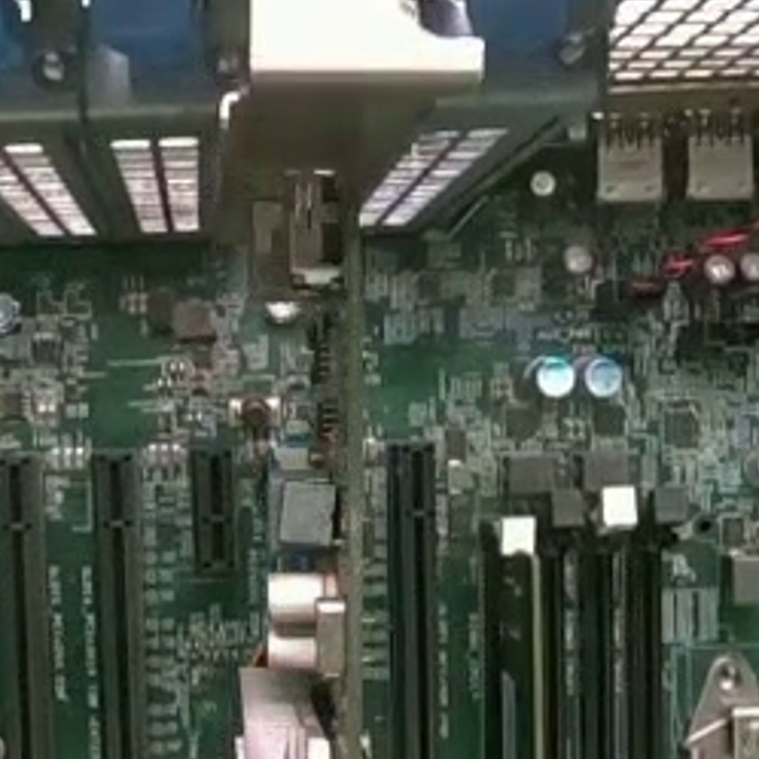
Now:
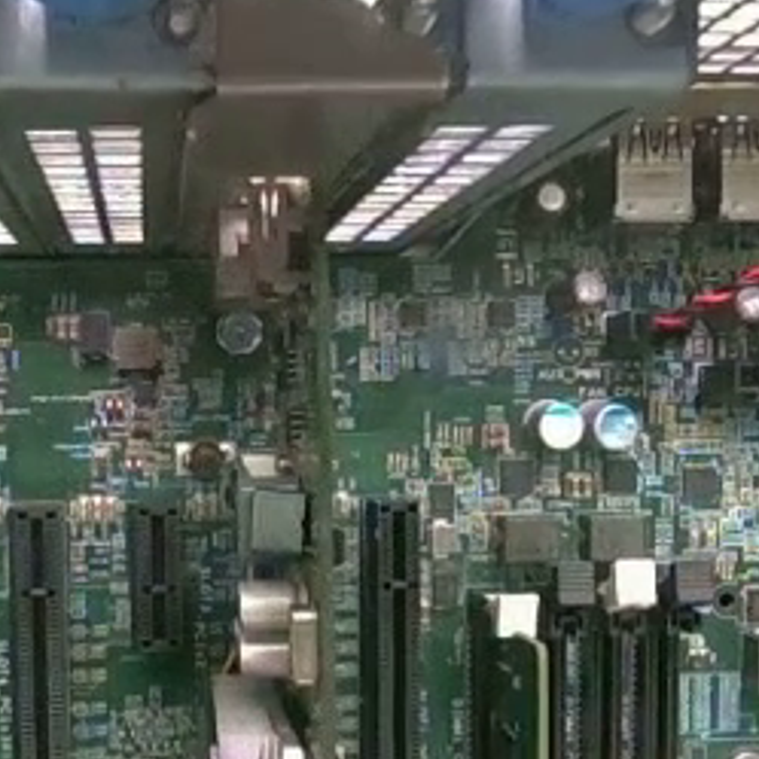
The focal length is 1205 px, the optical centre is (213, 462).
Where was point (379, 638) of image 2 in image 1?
[402, 559]
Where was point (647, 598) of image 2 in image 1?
[629, 520]
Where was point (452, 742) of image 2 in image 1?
[469, 651]
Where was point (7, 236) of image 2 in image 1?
[88, 228]
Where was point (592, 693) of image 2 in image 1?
[588, 607]
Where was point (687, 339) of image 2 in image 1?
[664, 302]
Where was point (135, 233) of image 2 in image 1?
[192, 223]
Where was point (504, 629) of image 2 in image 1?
[508, 547]
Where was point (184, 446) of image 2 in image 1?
[236, 401]
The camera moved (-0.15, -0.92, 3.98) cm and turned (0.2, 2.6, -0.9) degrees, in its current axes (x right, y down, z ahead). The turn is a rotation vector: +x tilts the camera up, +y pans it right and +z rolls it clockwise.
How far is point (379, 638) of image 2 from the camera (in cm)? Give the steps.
Same point in image 1: (402, 559)
Lens distortion: small
Corrected for the turn = (402, 559) rotated by (-0.2, -2.6, 0.9) degrees = (345, 565)
Disparity in y = 565 - 638 = -73 px
Pixels from centre = 565 - 462 = 103 px
Depth = (focal length · move down - pixels from centre · move ahead) / disparity = (1205 · (-0.92) - 103 · 3.98) / (-73) = (-1108.6 - 409.94) / (-73) = -1518.54 / (-73) = 20.8 cm
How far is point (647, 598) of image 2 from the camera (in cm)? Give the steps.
Same point in image 1: (629, 520)
Lens distortion: small
Corrected for the turn = (629, 520) rotated by (-0.2, -2.6, 0.9) degrees = (568, 529)
Disparity in x = 568 - 647 = -79 px
Pixels from centre = 568 - 213 = 355 px
Depth = (focal length · move right - pixels from centre · move ahead) / disparity = (1205 · (-0.15) - 355 · 3.98) / (-79) = (-180.75 - 1412.9) / (-79) = -1593.65 / (-79) = 20.2 cm
